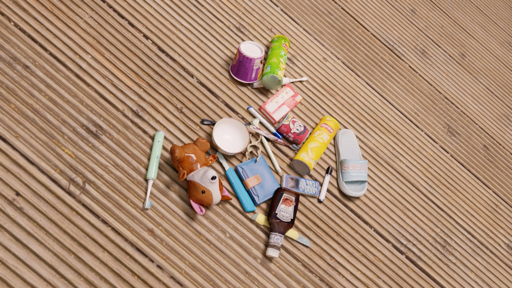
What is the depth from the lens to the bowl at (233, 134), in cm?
108.8
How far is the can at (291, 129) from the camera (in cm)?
118.1
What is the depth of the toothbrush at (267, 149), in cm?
115.2
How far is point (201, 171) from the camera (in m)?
0.924
